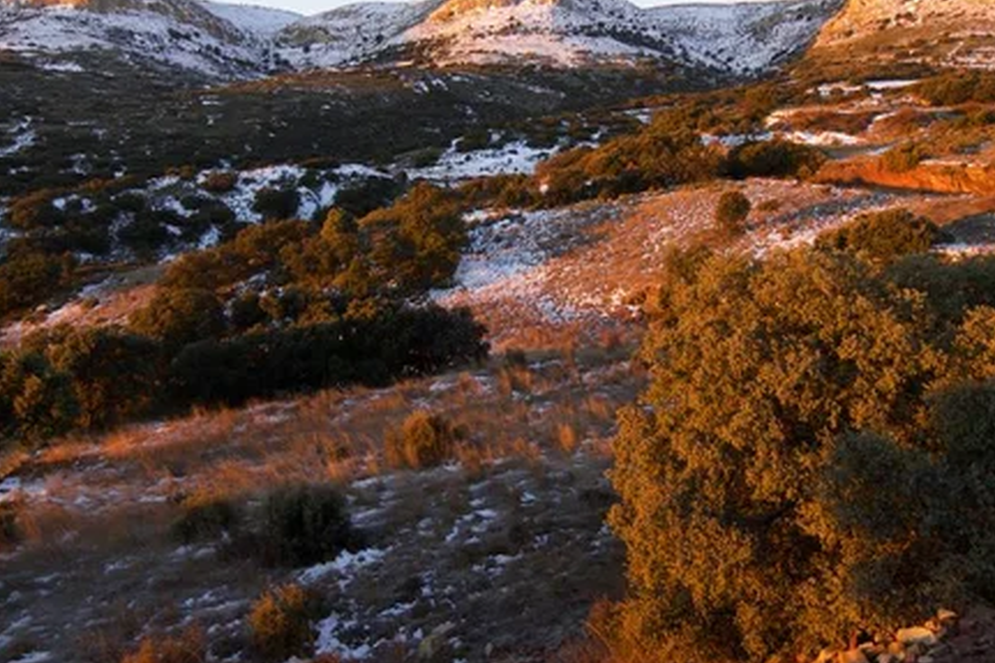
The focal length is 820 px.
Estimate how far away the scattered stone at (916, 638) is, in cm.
430.9
